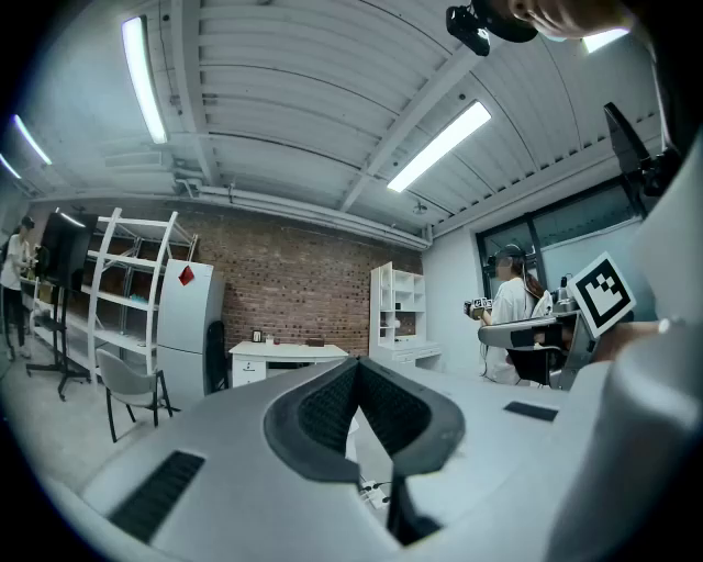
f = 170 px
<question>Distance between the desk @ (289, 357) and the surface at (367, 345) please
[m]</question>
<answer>~1.30 meters</answer>
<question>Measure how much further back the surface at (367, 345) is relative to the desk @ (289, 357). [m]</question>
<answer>~0.97 meters</answer>
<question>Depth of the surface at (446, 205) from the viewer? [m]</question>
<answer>~2.31 meters</answer>
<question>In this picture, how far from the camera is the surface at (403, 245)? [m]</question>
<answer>~3.03 meters</answer>
